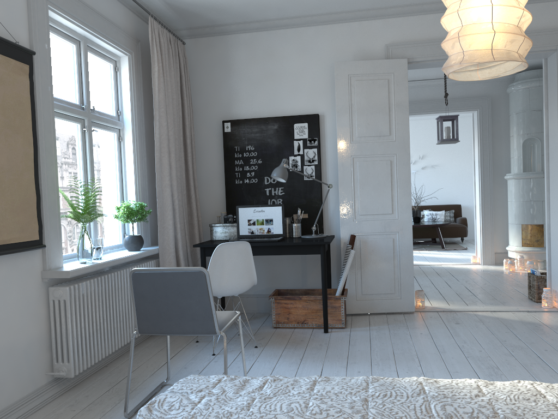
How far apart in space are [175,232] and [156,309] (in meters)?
1.75

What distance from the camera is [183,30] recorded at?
186 inches

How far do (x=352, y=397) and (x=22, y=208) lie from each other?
86.6 inches

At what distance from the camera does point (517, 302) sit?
4781mm

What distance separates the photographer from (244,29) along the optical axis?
15.3 ft

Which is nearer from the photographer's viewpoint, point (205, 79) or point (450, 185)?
point (205, 79)

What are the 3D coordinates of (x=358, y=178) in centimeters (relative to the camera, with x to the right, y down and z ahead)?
(74, -37, 445)

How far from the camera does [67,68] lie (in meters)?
3.37

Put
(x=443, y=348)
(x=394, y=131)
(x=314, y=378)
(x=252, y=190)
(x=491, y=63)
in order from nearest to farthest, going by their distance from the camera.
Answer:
(x=314, y=378) < (x=491, y=63) < (x=443, y=348) < (x=394, y=131) < (x=252, y=190)

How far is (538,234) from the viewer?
659cm

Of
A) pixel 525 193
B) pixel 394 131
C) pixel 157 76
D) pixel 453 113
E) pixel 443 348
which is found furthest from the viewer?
pixel 453 113

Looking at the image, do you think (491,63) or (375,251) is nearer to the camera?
(491,63)

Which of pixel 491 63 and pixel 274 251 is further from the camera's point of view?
pixel 274 251

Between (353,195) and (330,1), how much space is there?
1.71 m

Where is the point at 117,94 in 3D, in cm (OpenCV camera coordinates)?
(-133, -103, 400)

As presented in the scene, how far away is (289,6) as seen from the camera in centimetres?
430

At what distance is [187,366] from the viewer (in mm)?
3308

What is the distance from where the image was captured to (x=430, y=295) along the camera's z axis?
5302 millimetres

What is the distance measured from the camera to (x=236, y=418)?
3.84 ft

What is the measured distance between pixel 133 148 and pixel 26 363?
1.94 meters

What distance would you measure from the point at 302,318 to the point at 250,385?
9.24ft

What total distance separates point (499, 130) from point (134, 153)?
5549mm

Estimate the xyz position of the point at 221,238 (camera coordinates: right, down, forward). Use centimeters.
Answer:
(-53, 18, 448)
